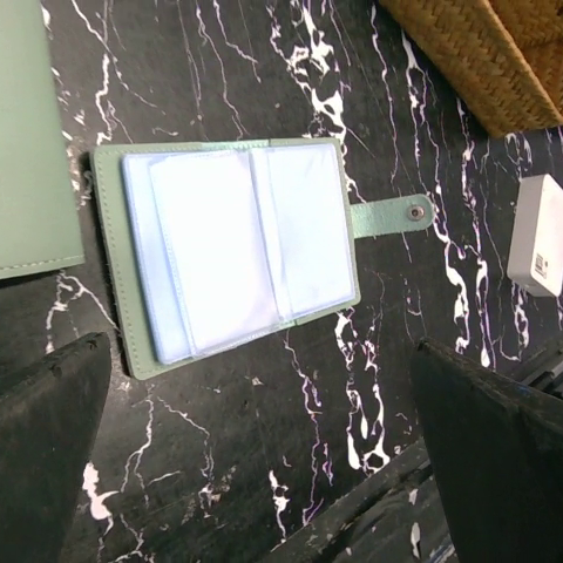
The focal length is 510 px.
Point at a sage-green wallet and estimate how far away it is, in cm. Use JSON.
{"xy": [405, 214], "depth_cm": 31.1}
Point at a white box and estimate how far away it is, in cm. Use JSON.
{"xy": [540, 239], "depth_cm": 45.9}
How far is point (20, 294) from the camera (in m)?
0.200
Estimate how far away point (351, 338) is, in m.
0.326
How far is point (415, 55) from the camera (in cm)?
37.3
